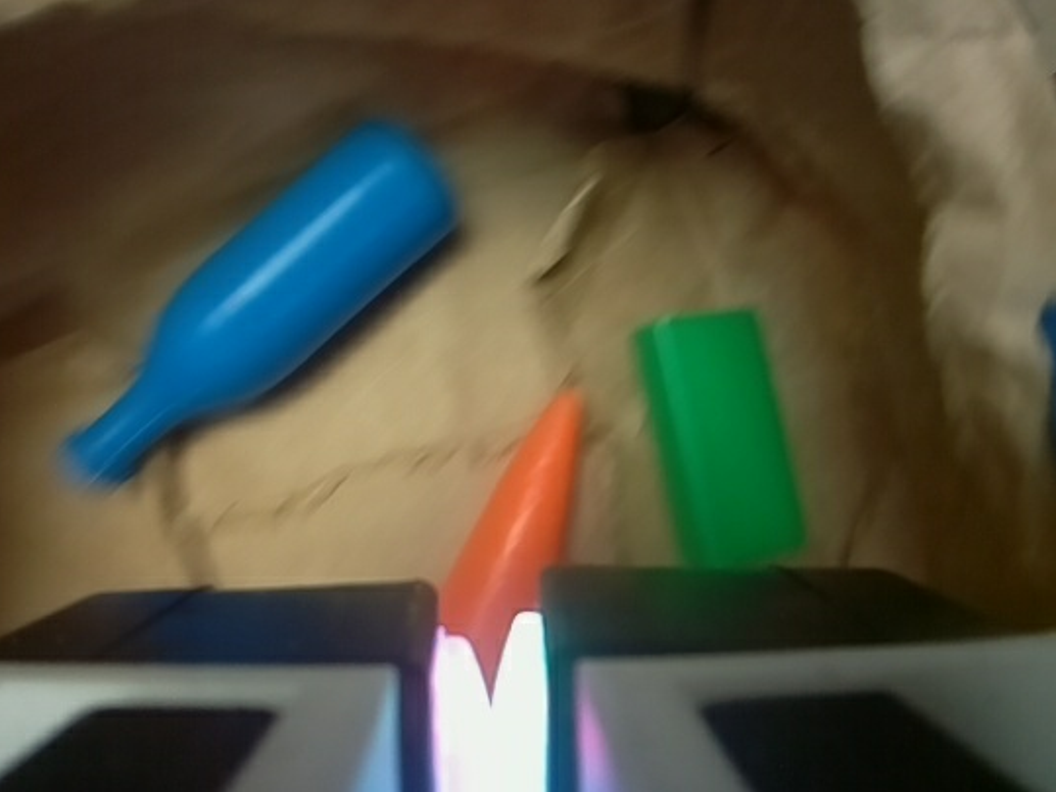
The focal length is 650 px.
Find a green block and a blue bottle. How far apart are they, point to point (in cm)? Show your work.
Green block: at (720, 436), depth ≈ 15.2 cm
Blue bottle: at (363, 216), depth ≈ 14.3 cm
Gap in the image plane ≈ 9.6 cm
Depth gap = 15.2 − 14.3 = 0.9 cm
Total distance = √(gap in the image plane² + depth gap²) = √(9.6² + 0.9²) = 9.6 cm
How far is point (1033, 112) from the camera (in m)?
0.062
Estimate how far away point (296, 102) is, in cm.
15.0
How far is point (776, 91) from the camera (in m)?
0.111
